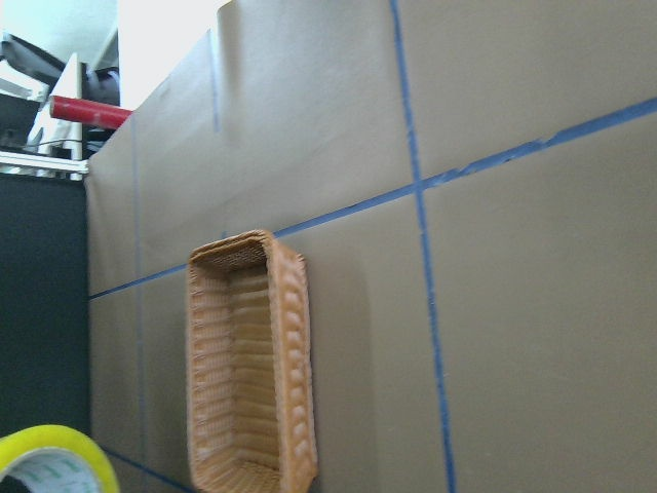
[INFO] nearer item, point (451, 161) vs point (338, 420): Point (451, 161)
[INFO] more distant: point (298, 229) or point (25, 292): Point (25, 292)
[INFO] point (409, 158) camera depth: 48.5 cm
